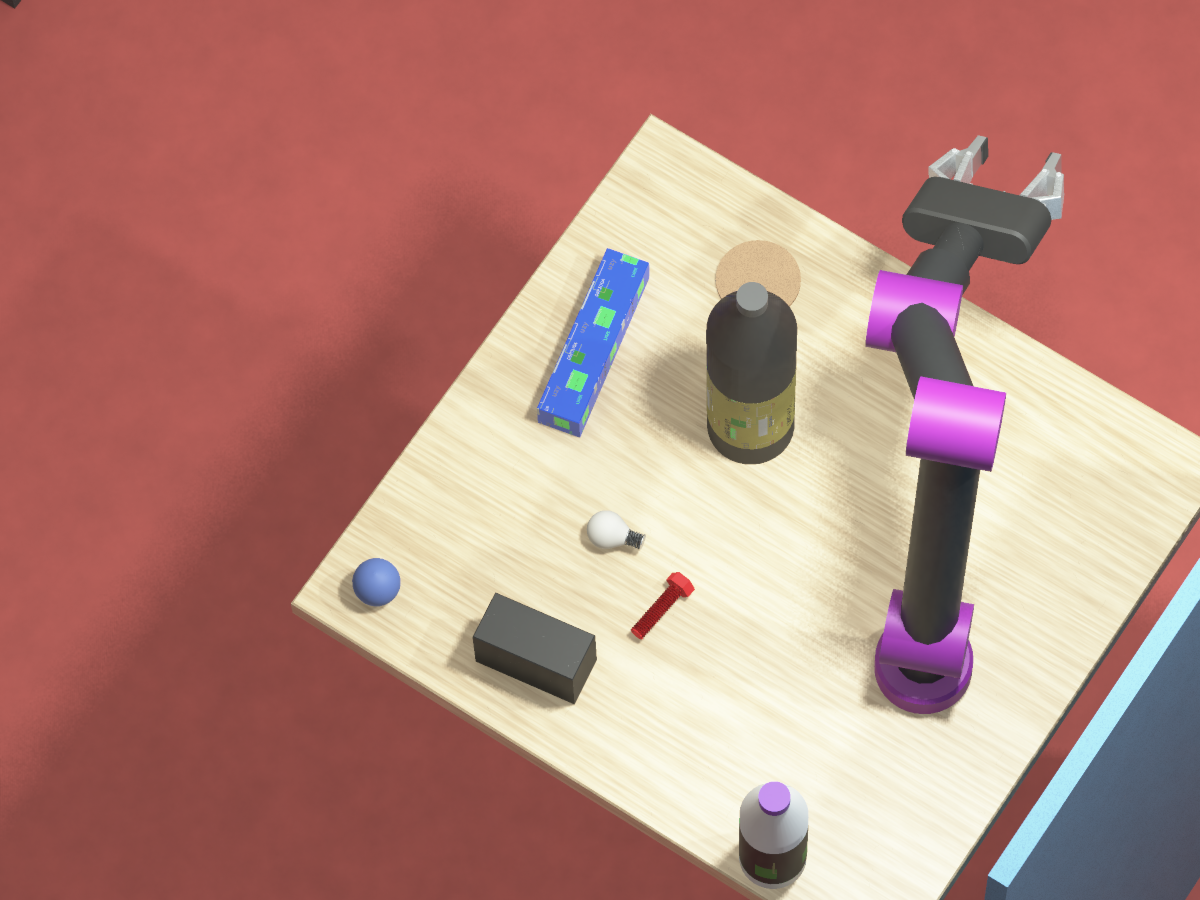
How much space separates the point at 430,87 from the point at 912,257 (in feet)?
2.063

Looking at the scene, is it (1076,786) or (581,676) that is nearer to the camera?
(1076,786)

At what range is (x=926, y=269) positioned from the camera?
488.3 cm

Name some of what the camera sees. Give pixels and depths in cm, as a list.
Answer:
- box (593,342): 519.4 cm
- bolt (663,603): 510.5 cm

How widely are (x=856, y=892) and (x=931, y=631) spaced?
27.0 centimetres

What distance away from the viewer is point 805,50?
6.338m

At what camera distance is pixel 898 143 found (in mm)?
6286

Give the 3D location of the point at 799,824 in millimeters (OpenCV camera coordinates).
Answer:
(188, 354, 4890)

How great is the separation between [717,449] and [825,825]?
16.10 inches

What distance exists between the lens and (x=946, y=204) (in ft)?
16.295

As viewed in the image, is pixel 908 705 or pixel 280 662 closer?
pixel 908 705

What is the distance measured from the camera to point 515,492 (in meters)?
5.174

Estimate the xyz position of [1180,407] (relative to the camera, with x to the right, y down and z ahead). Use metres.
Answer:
(0.689, -0.050, 6.144)

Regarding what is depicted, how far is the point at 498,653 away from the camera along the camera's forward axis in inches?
198.83

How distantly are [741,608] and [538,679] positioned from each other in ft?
0.717

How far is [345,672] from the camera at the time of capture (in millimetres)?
6038

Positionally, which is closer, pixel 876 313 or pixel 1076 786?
pixel 1076 786

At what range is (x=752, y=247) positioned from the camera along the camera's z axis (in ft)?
17.284
